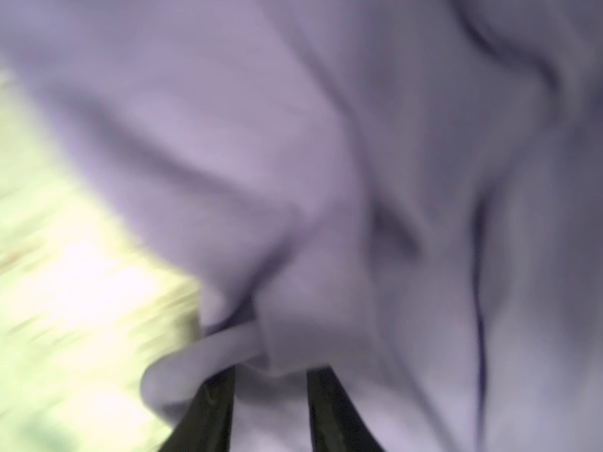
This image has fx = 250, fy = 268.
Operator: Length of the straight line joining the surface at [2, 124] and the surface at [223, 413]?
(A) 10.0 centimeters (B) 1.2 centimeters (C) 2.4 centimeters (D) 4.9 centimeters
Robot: A
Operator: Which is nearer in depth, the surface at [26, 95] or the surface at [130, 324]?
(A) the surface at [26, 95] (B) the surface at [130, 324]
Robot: A
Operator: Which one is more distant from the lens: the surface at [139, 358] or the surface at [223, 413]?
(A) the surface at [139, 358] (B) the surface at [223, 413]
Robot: A
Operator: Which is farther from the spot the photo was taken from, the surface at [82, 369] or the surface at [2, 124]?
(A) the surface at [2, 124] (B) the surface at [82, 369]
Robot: B
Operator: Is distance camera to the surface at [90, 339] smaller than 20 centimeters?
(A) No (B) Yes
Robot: B
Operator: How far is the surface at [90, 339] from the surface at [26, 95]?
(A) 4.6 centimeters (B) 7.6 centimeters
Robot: B
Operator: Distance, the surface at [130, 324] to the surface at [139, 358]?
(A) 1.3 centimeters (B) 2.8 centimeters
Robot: A
